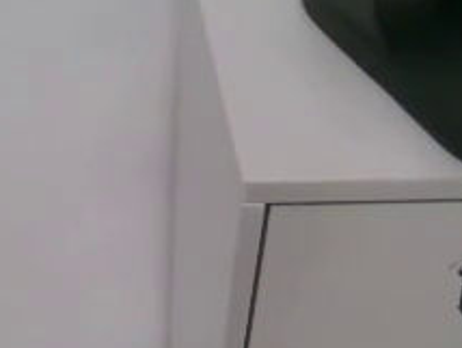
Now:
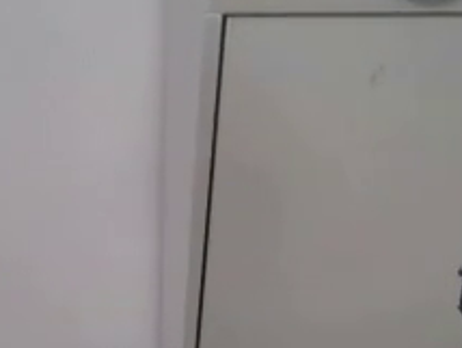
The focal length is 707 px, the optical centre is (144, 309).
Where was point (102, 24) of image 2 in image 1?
[101, 118]
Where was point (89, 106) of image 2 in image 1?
[86, 203]
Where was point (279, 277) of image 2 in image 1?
out of view
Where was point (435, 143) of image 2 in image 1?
out of view
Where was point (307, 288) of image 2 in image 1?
out of view
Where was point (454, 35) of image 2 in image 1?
out of view
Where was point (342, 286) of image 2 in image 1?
out of view
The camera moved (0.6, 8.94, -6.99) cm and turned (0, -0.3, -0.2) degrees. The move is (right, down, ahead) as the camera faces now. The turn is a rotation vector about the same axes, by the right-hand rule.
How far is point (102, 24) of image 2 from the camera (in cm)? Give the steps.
Same point in image 1: (101, 118)
Lens distortion: small
With the camera's turn undone = (101, 118) rotated by (0, 0.3, 0.2) degrees = (105, 118)
Disparity in y = 118 - 24 = 94 px
Pixels from centre = 118 - 309 = -191 px
Depth = (focal length * move down - pixels from centre * move ahead) / disparity = (707 * 8.94 - (-191) * (-6.99)) / 94 = (6320.58 - 1335.09) / 94 = 4985.49 / 94 = 53.0 cm
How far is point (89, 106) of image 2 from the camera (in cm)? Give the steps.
Same point in image 1: (86, 203)
Lens distortion: small
With the camera's turn undone = (86, 203) rotated by (0, 0.3, 0.2) degrees = (90, 203)
Disparity in y = 203 - 106 = 97 px
Pixels from centre = 203 - 309 = -106 px
Depth = (focal length * move down - pixels from centre * move ahead) / disparity = (707 * 8.94 - (-106) * (-6.99)) / 97 = (6320.58 - 740.94) / 97 = 5579.64 / 97 = 57.5 cm
